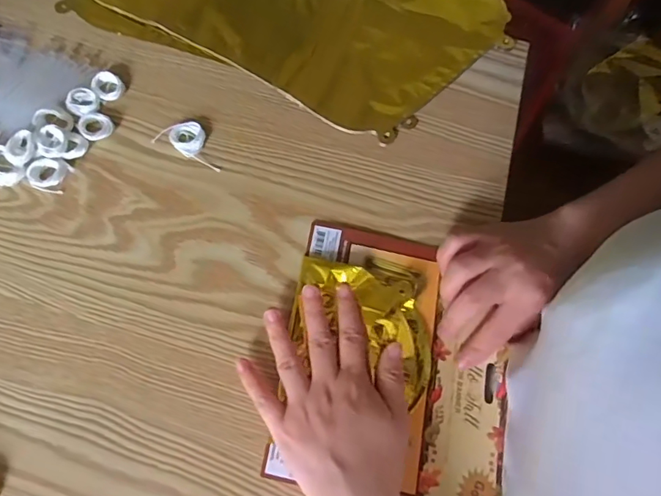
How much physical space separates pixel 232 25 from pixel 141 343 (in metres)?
0.299

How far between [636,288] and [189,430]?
0.968ft

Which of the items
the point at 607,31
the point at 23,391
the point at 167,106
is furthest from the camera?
the point at 607,31

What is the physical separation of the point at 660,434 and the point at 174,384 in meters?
0.291

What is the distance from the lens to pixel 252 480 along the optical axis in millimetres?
353

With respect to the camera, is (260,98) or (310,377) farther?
(260,98)

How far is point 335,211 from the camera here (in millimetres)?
407

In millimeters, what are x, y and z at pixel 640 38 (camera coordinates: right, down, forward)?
(508, -348, 822)

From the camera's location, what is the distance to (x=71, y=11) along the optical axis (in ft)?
1.388

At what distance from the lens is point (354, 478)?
317 mm

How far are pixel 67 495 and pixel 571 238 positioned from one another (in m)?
0.413

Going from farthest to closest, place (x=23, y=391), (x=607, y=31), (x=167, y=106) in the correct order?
(x=607, y=31) → (x=167, y=106) → (x=23, y=391)

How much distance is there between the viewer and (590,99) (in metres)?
0.778

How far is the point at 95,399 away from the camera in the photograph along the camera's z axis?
1.152 feet

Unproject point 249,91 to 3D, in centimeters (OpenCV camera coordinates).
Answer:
(-7.5, -14.4, 42.4)

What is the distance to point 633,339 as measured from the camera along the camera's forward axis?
237 mm

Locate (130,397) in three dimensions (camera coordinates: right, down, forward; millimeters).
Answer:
(-150, 111, 354)

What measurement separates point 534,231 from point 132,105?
356 millimetres

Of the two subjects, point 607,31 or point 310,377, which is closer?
point 310,377

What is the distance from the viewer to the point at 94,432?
0.345 meters

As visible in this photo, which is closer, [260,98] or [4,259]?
[4,259]

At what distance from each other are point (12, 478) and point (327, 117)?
1.213 ft

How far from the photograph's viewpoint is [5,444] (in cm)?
33.6
